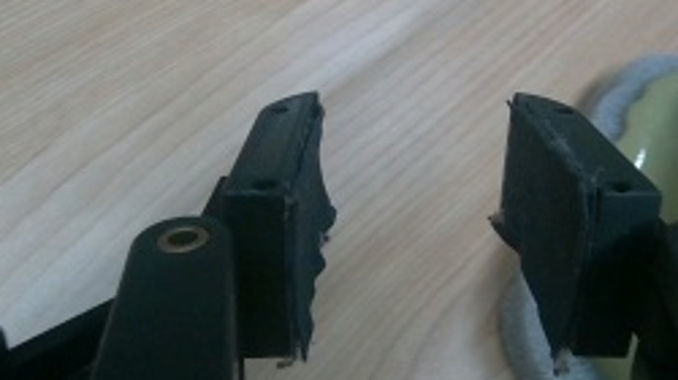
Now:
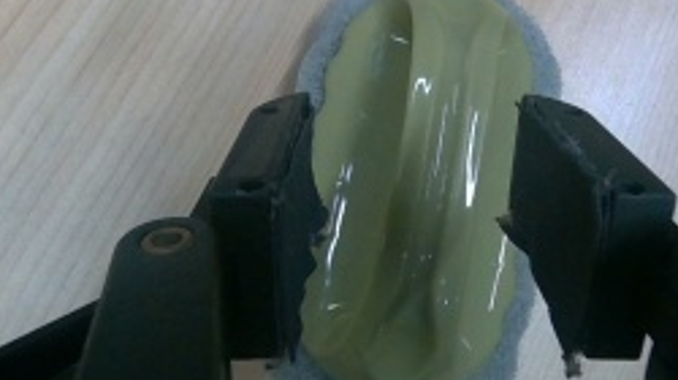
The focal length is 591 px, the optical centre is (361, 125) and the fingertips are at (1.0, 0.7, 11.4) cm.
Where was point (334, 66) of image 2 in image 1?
[638, 107]
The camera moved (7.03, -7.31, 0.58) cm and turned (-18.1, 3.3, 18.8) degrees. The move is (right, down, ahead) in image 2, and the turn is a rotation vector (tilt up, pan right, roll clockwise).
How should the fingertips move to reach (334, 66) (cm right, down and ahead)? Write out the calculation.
Match in image 1: (638, 107)
Lens distortion: small
With the camera's turn undone = (638, 107) rotated by (18.1, -3.3, -18.8) degrees = (566, -173)
Parallax in y = -173 − 66 = -239 px
Pixels from centre = -173 − 125 = -298 px
Depth = (focal length × move down − pixels from centre × move ahead) / parallax = (591 × (-7.31) − (-298) × 0.58) / (-239) = (-4320.21 − (-172.84)) / (-239) = -4147.37 / (-239) = 17.4 cm
Right of the camera = (x − centre x) × depth / focal length = (334 − 361) × 17.4 / 591 = -0.8 cm
Down from the camera = (y − centre y) × depth / focal length = (66 − 125) × 17.4 / 591 = -1.7 cm
From the fingertips = (right, down, depth) − fingertips = (-0.8, -1.7, 17.4) − (1.0, 0.7, 11.4) = (-1.8, -2.4, 6.0) cm
If I closed now, would that point be between the fingertips? no
